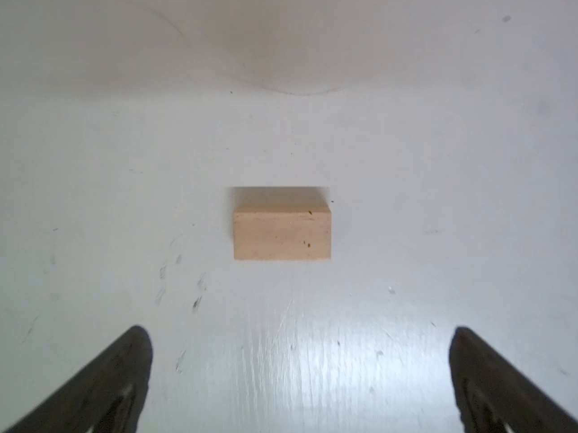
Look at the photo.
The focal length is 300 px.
Do you know how wide the pale wood block seen at (276, 233) is? Roughly is fine.
3 centimeters
Estimate how far from the lens the pale wood block seen at (276, 233) is.
A) 27 centimeters B) 18 centimeters
B
What is the longest dimension of the pale wood block seen at (276, 233)?
A) 12 centimeters B) 6 centimeters C) 24 centimeters
B
